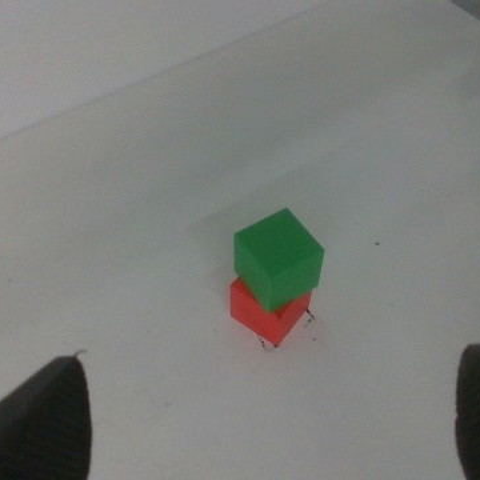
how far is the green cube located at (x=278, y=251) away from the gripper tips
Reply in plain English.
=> The gap is 13.1 inches.
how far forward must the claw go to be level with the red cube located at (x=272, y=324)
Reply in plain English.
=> Looks like 13.4 inches.
